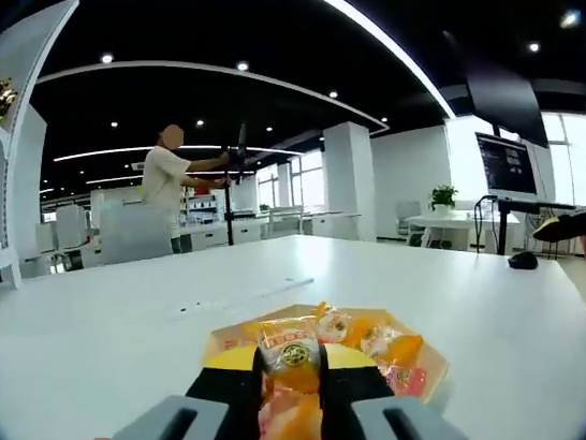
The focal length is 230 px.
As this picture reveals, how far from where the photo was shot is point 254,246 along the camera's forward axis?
955mm

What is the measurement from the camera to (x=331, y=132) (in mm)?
4420

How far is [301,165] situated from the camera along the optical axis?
5.563 meters

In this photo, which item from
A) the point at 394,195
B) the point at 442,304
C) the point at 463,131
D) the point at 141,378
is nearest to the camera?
the point at 141,378

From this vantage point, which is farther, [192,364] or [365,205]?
[365,205]

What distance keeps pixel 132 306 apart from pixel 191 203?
23.074ft

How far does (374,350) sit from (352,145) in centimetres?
428.9

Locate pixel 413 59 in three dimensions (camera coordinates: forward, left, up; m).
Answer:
(1.858, -1.387, 1.889)

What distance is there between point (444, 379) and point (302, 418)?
13.7cm

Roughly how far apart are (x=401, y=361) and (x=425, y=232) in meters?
2.138

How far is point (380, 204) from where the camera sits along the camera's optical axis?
5.040m

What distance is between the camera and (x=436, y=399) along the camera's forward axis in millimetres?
111

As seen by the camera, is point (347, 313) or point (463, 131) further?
point (463, 131)

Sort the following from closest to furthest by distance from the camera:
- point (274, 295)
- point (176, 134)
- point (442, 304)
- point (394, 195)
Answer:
point (442, 304), point (274, 295), point (176, 134), point (394, 195)

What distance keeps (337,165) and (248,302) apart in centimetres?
425.8

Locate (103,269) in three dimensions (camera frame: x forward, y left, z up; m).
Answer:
(0.589, 0.682, -0.164)

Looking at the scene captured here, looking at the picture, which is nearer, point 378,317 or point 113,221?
point 378,317

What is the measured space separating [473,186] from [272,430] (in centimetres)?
473.4

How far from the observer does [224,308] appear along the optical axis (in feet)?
1.125

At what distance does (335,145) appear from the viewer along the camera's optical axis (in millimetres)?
4348

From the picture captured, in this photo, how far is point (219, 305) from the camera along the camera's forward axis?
0.354 m

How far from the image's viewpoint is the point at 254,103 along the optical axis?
3.610 m

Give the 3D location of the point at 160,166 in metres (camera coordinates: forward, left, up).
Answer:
(1.394, 0.940, 0.395)
